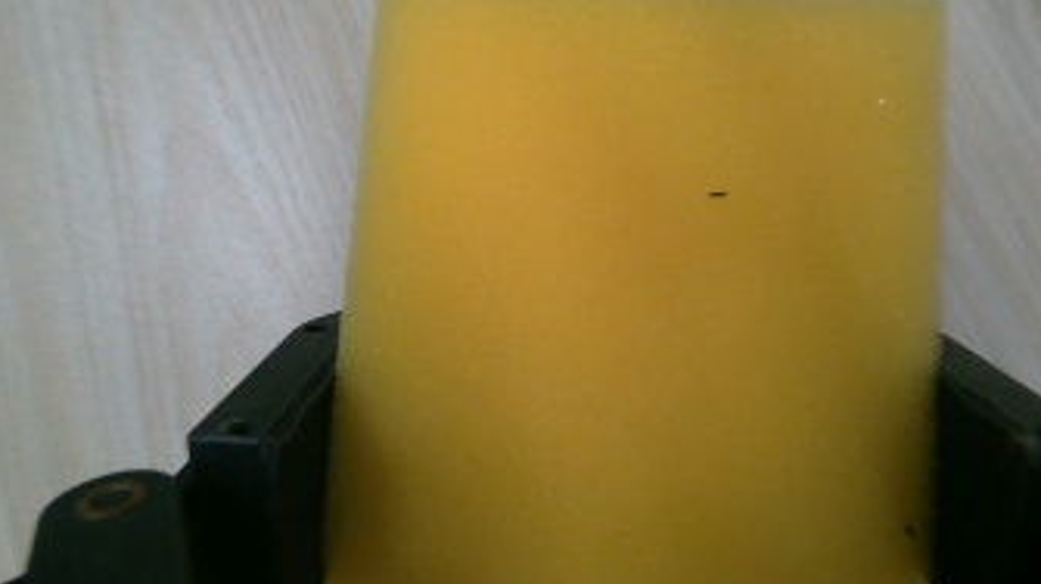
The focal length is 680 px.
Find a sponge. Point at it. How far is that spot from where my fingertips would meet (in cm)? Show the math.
Where the fingertips would meet: pixel (595, 349), depth: about 11.2 cm
Sponge: pixel (629, 476), depth: about 7.4 cm
Forward = object depth - fingertip depth = 7.4 - 11.2 = -3.8 cm
Right of the fingertips: about 0.1 cm
Down from the fingertips: about 1.1 cm
Total distance = sqrt(forward^2 + right^2 + down^2) = sqrt((-3.8)^2 + 0.1^2 + 1.1^2) = 4.0 cm
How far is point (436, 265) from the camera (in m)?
0.075
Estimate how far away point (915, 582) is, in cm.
7.7
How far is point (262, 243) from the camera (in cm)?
12.1
